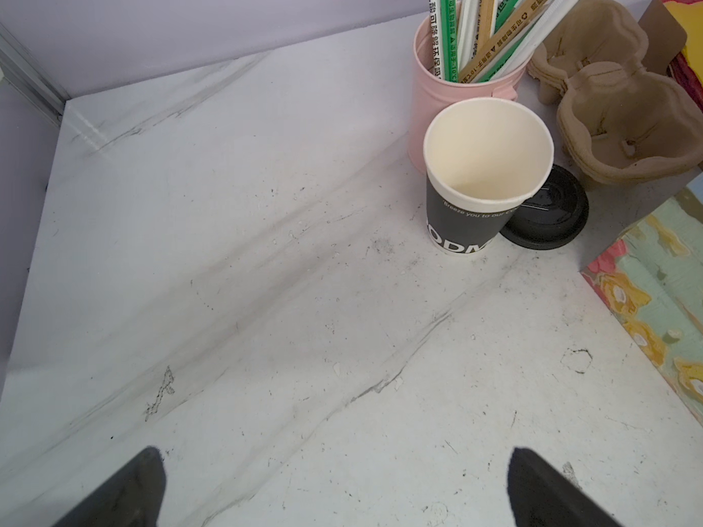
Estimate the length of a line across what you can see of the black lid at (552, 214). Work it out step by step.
Actual span: about 7.7 cm
Edge pixels: (525, 247), (579, 183)
Span in pixels = sqrt((579 - 525)^2 + (247 - 183)^2) = 84 px
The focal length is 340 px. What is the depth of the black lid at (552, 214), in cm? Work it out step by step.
Depth = focal length * actual span / span in pixels = 340 * 7.7 / 84 = 31.2 cm
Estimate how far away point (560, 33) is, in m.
0.374
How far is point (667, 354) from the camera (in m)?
0.260
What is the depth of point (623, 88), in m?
0.321
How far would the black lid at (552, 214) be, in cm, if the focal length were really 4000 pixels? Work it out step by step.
Depth = focal length * actual span / span in pixels = 4000 * 7.7 / 84 = 366.7 cm
